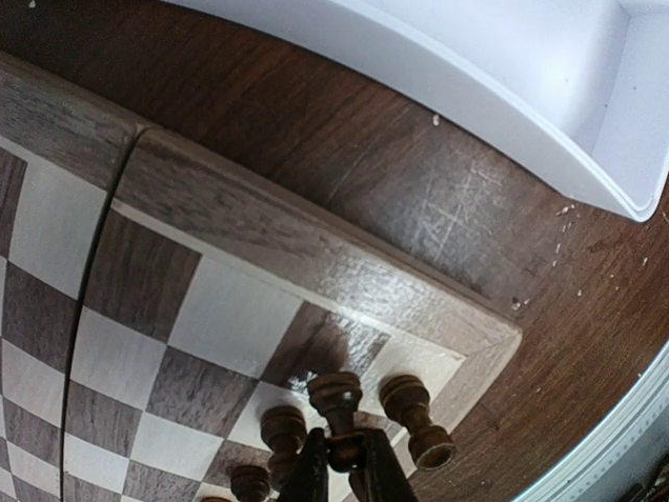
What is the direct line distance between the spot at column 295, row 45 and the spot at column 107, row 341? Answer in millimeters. 105 mm
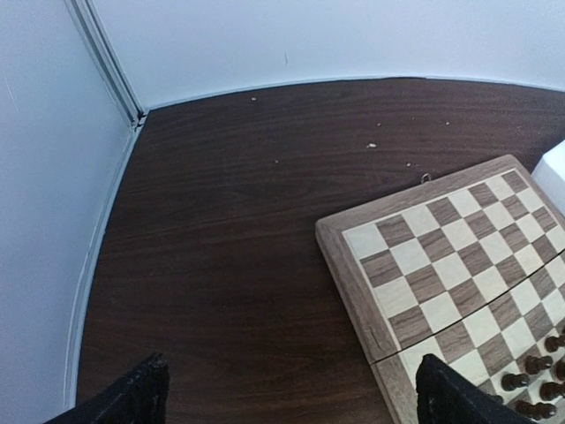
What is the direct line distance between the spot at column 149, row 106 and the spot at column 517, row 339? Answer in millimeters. 661 mm
